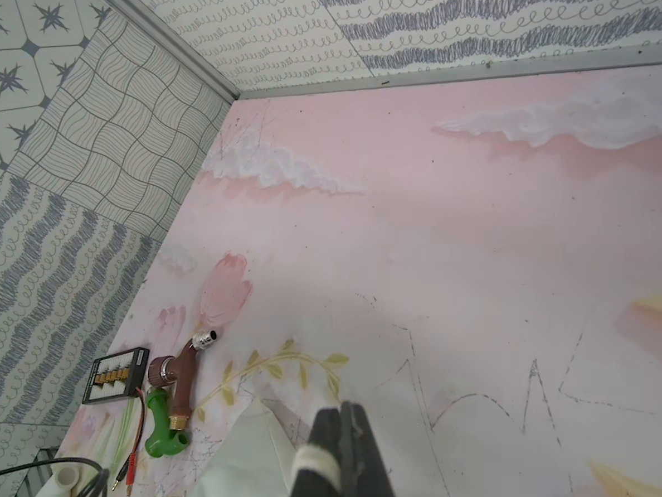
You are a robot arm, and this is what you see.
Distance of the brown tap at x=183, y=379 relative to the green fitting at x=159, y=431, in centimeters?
6.2
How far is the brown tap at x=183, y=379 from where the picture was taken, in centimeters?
51.9
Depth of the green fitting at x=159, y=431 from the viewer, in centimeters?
50.5
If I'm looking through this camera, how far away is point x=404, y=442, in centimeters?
34.1
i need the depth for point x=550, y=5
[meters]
0.343
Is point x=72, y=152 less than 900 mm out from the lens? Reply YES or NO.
YES
